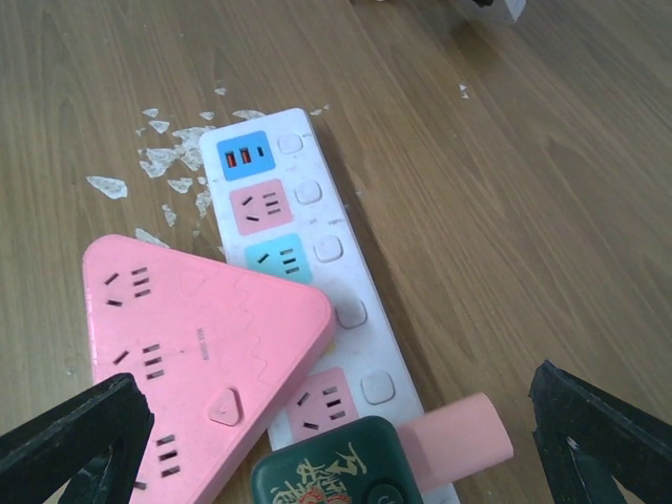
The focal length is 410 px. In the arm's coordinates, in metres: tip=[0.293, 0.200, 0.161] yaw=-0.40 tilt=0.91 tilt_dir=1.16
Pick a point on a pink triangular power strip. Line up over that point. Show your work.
Pink triangular power strip: pixel (217, 340)
Where the gripper would land: (337, 417)
Offset right in the image ≈ -0.056 m
Offset up in the image ≈ 0.037 m
Image right, in the arm's axes = (cos(yaw), sin(yaw)) = (cos(-0.40), sin(-0.40)) = (0.921, -0.389)
Image up, in the arm's axes = (-sin(yaw), cos(yaw)) = (0.389, 0.921)
Move = offset right × image right + offset up × image up = -0.056 × (0.921, -0.389) + 0.037 × (0.389, 0.921) = (-0.037, 0.056) m
New position = tip + move = (0.293, 0.200) + (-0.037, 0.056) = (0.256, 0.256) m
Distance to move = √((-0.037)² + 0.056²) = 0.067 m
Lined up to begin with (within 0.02 m)? 0.067 ≥ 0.02, so no
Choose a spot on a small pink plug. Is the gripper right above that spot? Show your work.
Small pink plug: pixel (458, 440)
Where the gripper would land: (337, 417)
Offset right in the image ≈ 0.048 m
Offset up in the image ≈ -0.008 m
Image right, in the arm's axes = (cos(yaw), sin(yaw)) = (cos(-0.40), sin(-0.40)) = (0.921, -0.389)
Image up, in the arm's axes = (-sin(yaw), cos(yaw)) = (0.389, 0.921)
Move = offset right × image right + offset up × image up = 0.048 × (0.921, -0.389) + (-0.008) × (0.389, 0.921) = (0.041, -0.026) m
New position = tip + move = (0.293, 0.200) + (0.041, -0.026) = (0.334, 0.174) m
Distance to move = √(0.041² + (-0.026)²) = 0.049 m
Lined up (within 0.02 m)? 0.049 ≥ 0.02, so no
